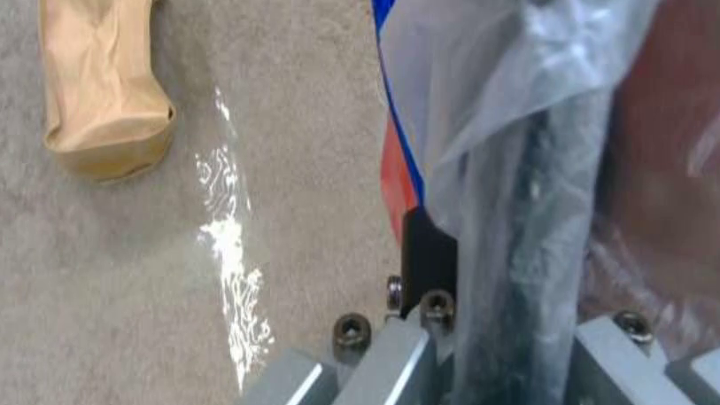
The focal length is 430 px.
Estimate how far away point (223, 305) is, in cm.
41.4
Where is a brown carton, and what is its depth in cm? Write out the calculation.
Position in the image: (99, 91)
Endpoints: (41, 58), (150, 52)
Apparent span = sqrt((150 - 41)**2 + (58 - 52)**2) = 109 px
True span ~ 8.6 cm
Distance = focal length * true span / apparent span = 430 * 8.6 / 109 = 33.9 cm
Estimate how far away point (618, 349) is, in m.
0.086
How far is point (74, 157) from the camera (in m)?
0.336
